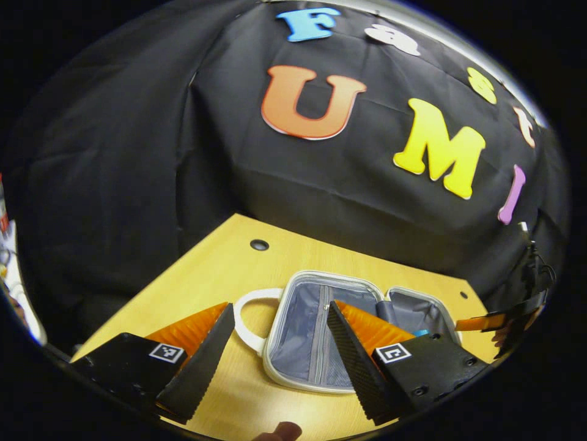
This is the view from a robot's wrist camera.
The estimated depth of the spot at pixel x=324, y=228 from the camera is 0.604m.
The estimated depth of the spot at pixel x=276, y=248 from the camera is 0.511m.
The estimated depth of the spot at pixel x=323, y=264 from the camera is 0.502m.
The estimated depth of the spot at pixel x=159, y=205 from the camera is 0.484m.
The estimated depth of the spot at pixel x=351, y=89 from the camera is 0.421m.
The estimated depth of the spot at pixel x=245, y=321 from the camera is 0.270m.
